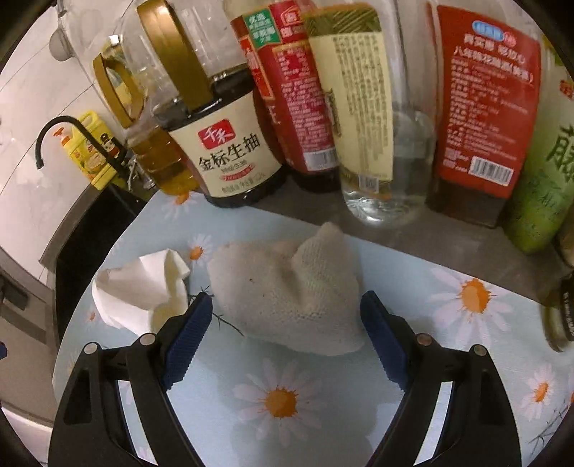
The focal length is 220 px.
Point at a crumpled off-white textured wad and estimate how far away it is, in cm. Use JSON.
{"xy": [287, 291], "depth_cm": 8.8}
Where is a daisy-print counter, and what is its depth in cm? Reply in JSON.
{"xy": [287, 402], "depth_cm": 9.9}
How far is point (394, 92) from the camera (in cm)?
6.9
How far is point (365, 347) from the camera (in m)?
0.11
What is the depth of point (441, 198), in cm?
13.4
